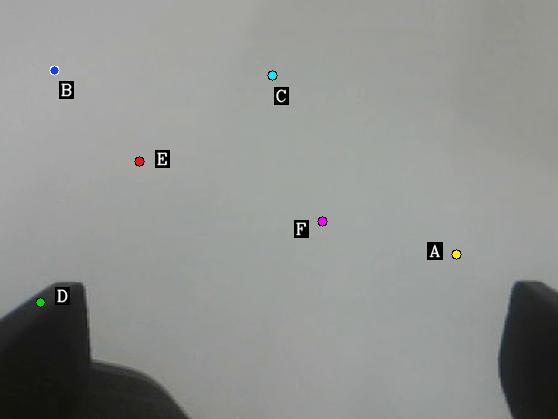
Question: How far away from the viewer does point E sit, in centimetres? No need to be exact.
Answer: 40

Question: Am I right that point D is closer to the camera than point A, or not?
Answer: yes

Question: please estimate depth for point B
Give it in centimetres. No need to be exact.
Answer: 43

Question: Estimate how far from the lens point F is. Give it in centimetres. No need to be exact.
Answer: 38

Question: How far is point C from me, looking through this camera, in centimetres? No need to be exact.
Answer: 43

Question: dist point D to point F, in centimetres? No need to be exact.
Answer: 28

